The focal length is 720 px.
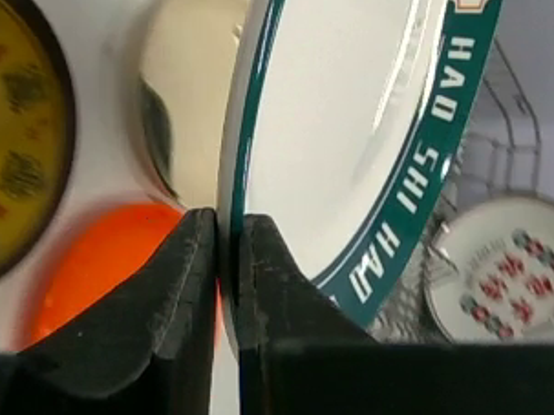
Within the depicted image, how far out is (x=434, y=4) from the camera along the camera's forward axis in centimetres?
23.5

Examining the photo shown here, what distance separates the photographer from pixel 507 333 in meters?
0.784

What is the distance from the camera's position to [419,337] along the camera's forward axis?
32.97 inches

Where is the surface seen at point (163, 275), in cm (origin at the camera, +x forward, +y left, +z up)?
(10.5, 1.7, -1.0)

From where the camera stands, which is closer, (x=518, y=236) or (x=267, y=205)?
(x=267, y=205)

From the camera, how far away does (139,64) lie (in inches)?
16.08

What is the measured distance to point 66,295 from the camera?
14.56 inches

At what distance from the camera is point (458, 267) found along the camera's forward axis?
2.687 feet

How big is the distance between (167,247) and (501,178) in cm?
90.0

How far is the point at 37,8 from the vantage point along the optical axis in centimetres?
33.2

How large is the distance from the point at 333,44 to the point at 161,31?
0.242 m

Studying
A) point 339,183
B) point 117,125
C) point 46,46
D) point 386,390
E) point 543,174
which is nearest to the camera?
point 386,390

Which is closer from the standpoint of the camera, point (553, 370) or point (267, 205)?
point (553, 370)

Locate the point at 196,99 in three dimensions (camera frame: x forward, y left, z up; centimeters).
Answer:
(46.0, 5.2, 7.0)

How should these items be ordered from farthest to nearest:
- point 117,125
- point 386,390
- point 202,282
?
point 117,125 > point 202,282 > point 386,390

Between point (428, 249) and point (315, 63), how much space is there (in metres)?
0.664

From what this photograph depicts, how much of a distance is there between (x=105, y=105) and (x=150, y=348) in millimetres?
333

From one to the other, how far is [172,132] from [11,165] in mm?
123

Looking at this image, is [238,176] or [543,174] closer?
[238,176]

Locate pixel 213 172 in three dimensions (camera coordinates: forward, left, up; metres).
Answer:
(0.476, 0.043, 0.024)

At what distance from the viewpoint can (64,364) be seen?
0.072 meters

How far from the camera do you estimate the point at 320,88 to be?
0.666 ft

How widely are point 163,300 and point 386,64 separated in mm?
151
